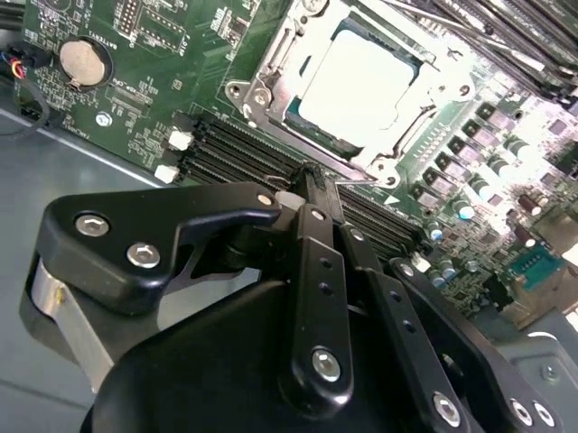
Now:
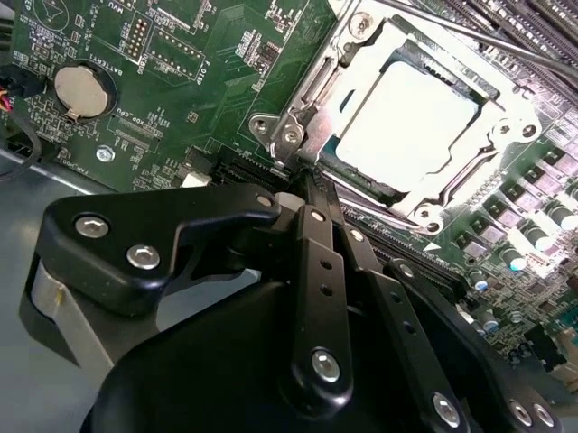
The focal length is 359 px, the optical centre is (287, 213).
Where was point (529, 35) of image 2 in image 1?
[455, 6]
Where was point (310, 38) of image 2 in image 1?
[272, 13]
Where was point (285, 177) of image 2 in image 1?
[258, 137]
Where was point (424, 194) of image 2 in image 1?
[379, 149]
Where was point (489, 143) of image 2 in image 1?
[432, 102]
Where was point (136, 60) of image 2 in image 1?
[128, 36]
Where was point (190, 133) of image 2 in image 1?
[175, 99]
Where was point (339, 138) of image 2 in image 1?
[300, 99]
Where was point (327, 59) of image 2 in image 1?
[286, 30]
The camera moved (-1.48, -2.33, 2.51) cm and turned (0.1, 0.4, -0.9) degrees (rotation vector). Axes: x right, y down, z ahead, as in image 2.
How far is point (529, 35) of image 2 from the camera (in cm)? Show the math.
Same point in image 1: (455, 6)
Lens distortion: small
Without the rotation = (455, 6) rotated by (-0.1, -0.4, 0.9) degrees = (455, 10)
Parallax in x = 455 - 529 = -74 px
Pixels from centre = 455 - 287 = 168 px
Depth = (focal length * move right - pixels from centre * move ahead) / parallax = (359 * (-1.48) - 168 * 2.51) / (-74) = (-531.32 - 421.68) / (-74) = -953 / (-74) = 12.9 cm
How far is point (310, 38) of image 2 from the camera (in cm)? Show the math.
Same point in image 1: (272, 13)
Lens distortion: small
Without the rotation = (272, 13) rotated by (-0.1, -0.4, 0.9) degrees = (273, 14)
Parallax in x = 273 - 310 = -37 px
Pixels from centre = 273 - 287 = -14 px
Depth = (focal length * move right - pixels from centre * move ahead) / parallax = (359 * (-1.48) - (-14) * 2.51) / (-37) = (-531.32 - (-35.14)) / (-37) = -496.18 / (-37) = 13.4 cm
